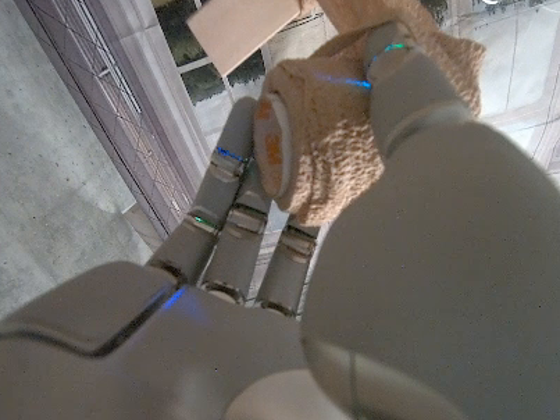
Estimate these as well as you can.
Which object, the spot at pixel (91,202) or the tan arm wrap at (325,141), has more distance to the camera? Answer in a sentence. Seen from the camera, of the spot at pixel (91,202) and the tan arm wrap at (325,141) the further one is the spot at pixel (91,202).
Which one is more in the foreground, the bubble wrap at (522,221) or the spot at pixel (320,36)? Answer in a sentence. I don't see the bubble wrap anywhere in the frame.
